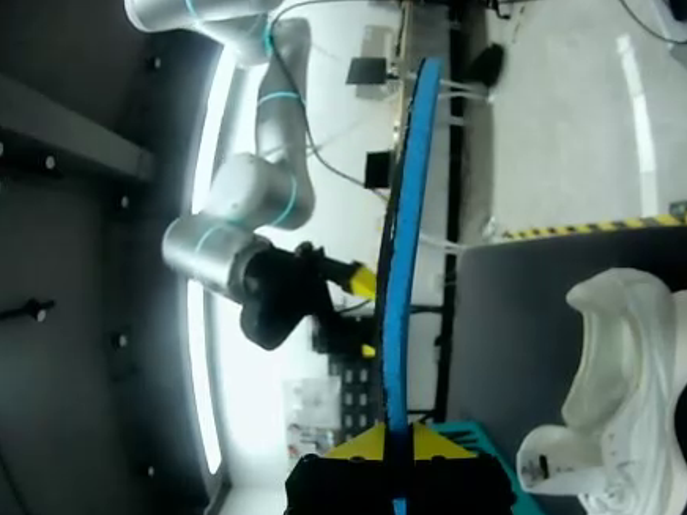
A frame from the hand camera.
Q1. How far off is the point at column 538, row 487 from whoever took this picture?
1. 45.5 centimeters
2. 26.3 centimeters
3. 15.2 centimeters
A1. 3

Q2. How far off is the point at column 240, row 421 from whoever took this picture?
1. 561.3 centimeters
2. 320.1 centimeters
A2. 2

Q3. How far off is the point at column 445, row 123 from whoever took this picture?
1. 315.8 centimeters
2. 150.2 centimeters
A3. 1

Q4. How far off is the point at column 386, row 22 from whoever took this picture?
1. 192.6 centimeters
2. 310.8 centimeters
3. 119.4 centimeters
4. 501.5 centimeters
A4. 2

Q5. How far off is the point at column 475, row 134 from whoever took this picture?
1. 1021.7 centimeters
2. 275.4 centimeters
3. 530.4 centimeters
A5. 2

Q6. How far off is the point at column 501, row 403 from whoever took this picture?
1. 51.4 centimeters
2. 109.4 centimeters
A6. 1

